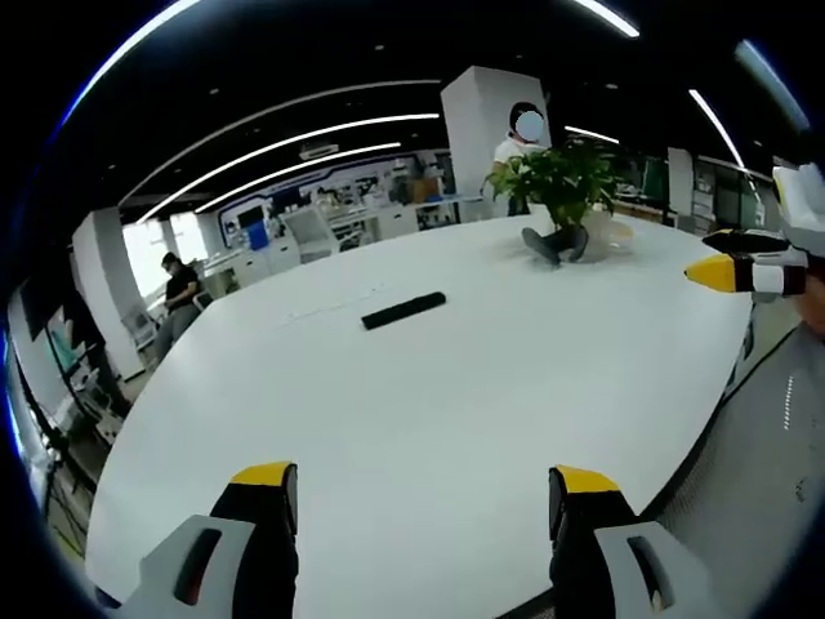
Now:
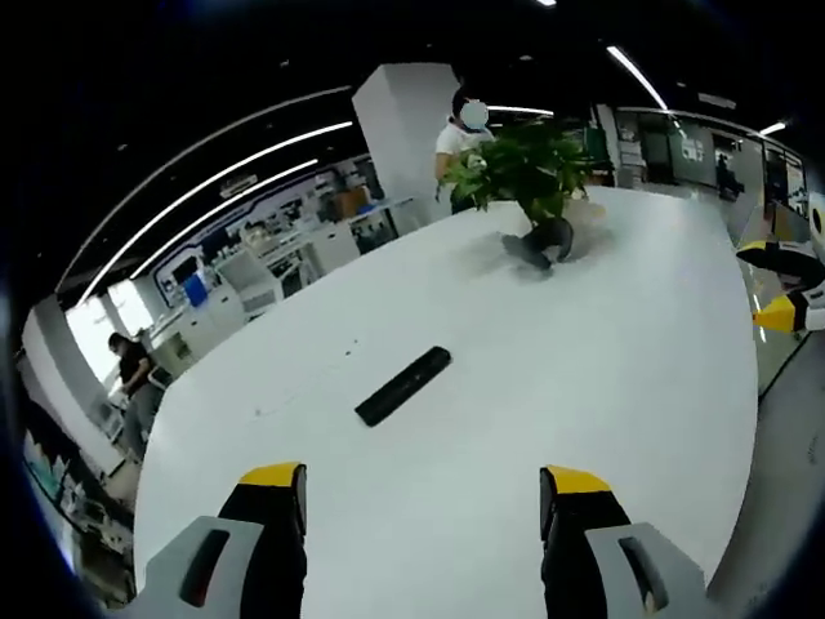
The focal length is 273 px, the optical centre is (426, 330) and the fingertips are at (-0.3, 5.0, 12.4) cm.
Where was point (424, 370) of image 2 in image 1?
[423, 303]
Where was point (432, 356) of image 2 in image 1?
[433, 296]
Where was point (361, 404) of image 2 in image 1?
[367, 315]
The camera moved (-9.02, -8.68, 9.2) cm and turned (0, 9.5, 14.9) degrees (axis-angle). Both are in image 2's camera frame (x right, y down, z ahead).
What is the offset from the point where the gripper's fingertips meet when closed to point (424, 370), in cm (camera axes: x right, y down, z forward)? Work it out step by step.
Same point in image 1: (423, 303)
Lens distortion: small
With the camera's turn undone = (423, 303) rotated by (0, -9.5, -14.9) degrees = (371, 310)
Parallax in y = 310 - 370 = -60 px
Pixels from centre = 310 - 330 = -20 px
Depth = (focal length * move down - pixels from centre * move ahead) / parallax = (273 * (-8.68) - (-20) * 9.2) / (-60) = (-2369.64 - (-184)) / (-60) = -2185.64 / (-60) = 36.4 cm
Right of the camera: about -0.2 cm
Down from the camera: about 5.5 cm
Offset = (right, down, depth) - fingertips = (-0.2, 5.5, 36.4) - (-0.3, 5.0, 12.4) = (0.1, 0.5, 24.0) cm
Would the fingertips close on that exact spot? no
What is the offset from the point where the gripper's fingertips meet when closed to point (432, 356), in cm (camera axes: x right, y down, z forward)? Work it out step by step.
Same point in image 1: (433, 296)
Lens distortion: small
With the camera's turn undone = (433, 296) rotated by (0, -9.5, -14.9) degrees = (379, 301)
Parallax in y = 301 - 356 = -55 px
Pixels from centre = 301 - 330 = -29 px
Depth = (focal length * move down - pixels from centre * move ahead) / parallax = (273 * (-8.68) - (-29) * 9.2) / (-55) = (-2369.64 - (-266.8)) / (-55) = -2102.84 / (-55) = 38.2 cm
Right of the camera = (x - centre x) * depth / focal length = (432 - 426) * 38.2 / 273 = 0.8 cm
Down from the camera = (y - centre y) * depth / focal length = (356 - 330) * 38.2 / 273 = 3.6 cm
Offset = (right, down, depth) - fingertips = (0.8, 3.6, 38.2) - (-0.3, 5.0, 12.4) = (1.1, -1.4, 25.8) cm
Would the fingertips close on that exact spot? no
